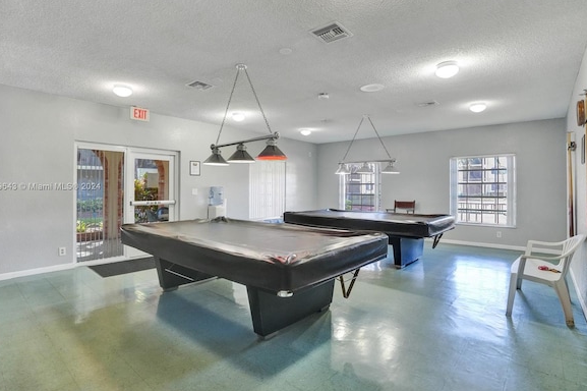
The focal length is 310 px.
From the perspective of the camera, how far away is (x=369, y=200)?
28.2ft

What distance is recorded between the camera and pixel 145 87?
4.18 metres

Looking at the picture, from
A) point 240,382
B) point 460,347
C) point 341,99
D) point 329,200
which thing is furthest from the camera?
point 329,200

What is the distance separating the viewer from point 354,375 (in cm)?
214

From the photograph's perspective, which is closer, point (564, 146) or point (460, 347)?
point (460, 347)

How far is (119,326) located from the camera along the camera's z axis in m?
2.86

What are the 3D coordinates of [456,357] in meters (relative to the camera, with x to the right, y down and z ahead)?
(1.22, 1.21, 2.33)

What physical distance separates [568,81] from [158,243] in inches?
206

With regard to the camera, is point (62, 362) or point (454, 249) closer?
point (62, 362)

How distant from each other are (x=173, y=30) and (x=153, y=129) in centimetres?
336

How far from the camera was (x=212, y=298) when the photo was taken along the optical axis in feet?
11.7

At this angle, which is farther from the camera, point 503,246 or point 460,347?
point 503,246

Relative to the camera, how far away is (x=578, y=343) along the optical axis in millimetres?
2529

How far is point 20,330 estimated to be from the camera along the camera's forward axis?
2783 mm

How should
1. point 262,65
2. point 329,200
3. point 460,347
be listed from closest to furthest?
point 460,347 → point 262,65 → point 329,200

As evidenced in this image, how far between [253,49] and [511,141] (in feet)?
19.4

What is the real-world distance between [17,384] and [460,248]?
675 cm

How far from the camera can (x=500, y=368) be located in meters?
2.20

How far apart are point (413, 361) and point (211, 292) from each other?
2.39 m

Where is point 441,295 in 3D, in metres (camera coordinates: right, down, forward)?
(1.73, 1.17, 3.64)

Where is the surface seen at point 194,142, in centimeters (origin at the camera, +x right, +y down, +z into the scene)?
(-201, -110, 630)

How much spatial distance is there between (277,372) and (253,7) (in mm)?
2677

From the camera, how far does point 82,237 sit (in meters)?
5.06
